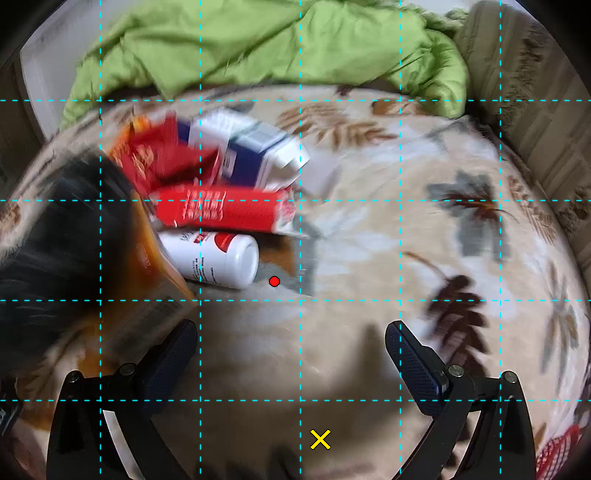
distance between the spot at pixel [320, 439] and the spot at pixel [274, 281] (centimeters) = 9.4
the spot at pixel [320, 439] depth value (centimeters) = 8.3
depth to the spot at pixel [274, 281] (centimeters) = 13.5
